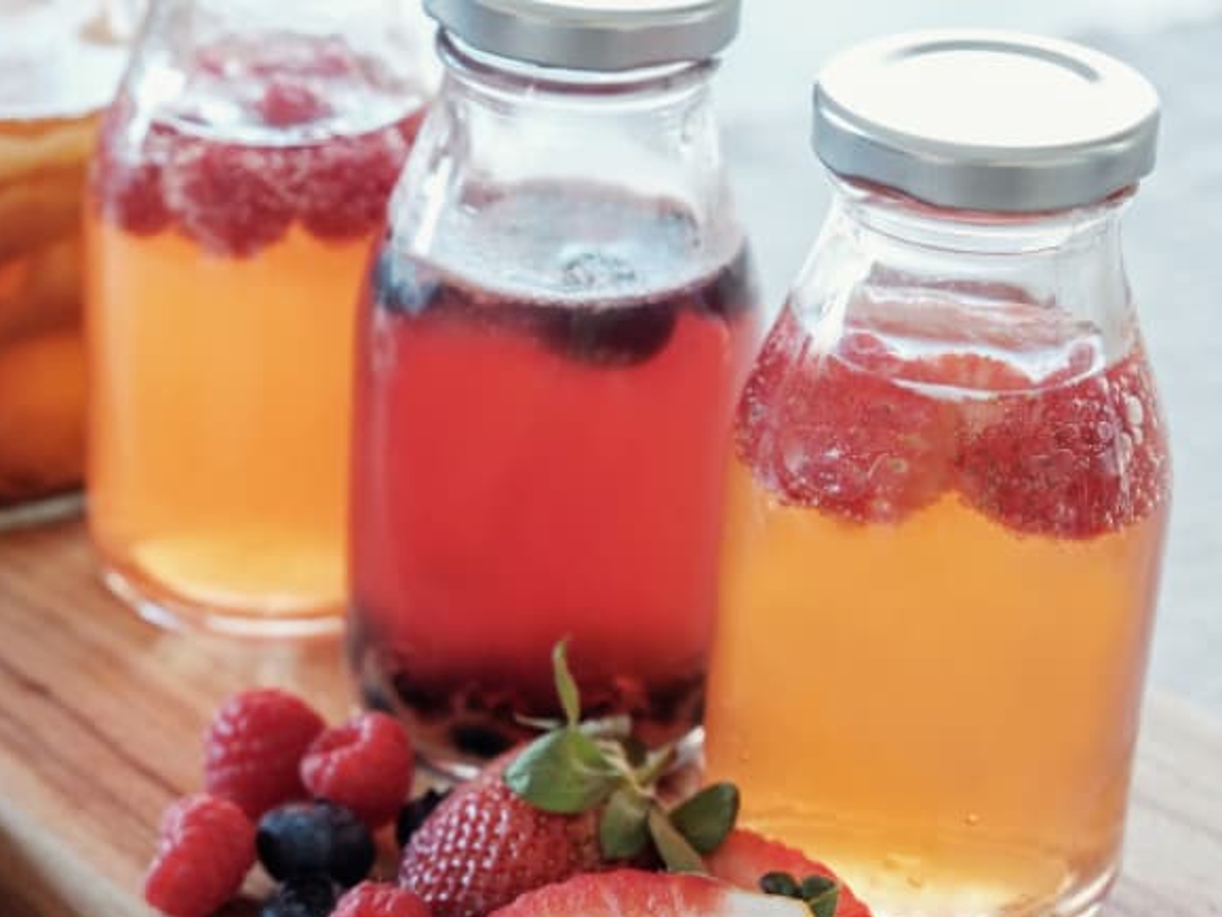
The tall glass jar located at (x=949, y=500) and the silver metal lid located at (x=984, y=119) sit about 1.9 inches from each other.
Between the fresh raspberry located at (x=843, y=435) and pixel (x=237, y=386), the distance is 4.9 inches.
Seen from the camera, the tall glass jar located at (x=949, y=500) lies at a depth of 20.0 inches.
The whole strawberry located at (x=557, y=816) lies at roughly 20.8 inches from the camera.
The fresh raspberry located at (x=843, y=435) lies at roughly 20.2 inches from the camera.
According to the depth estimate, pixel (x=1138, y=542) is 20.3 inches from the camera.
